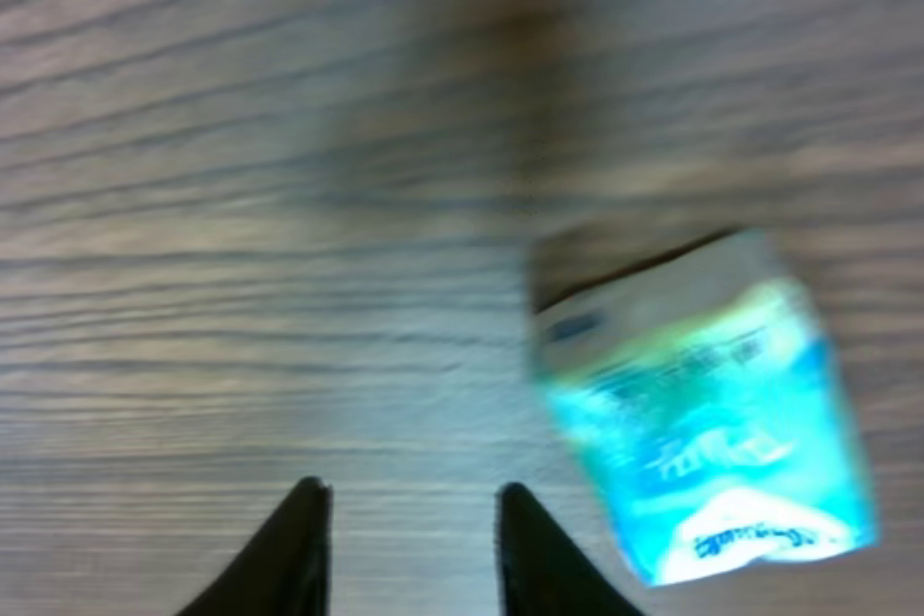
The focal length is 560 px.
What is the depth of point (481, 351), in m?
0.14
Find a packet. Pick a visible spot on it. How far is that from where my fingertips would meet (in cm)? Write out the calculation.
Where the fingertips would meet: at (430, 509), depth ≈ 9.5 cm
Packet: at (688, 379), depth ≈ 10.7 cm
Ahead = object depth - fingertip depth = 10.7 - 9.5 = 1.2 cm
Right of the fingertips ≈ 5.0 cm
Down from the fingertips ≈ -2.1 cm
Total distance = √(ahead² + right² + down²) = √(1.2² + 5.0² + (-2.1)²) = 5.6 cm
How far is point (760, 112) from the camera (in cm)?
10.5
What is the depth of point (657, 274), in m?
0.12
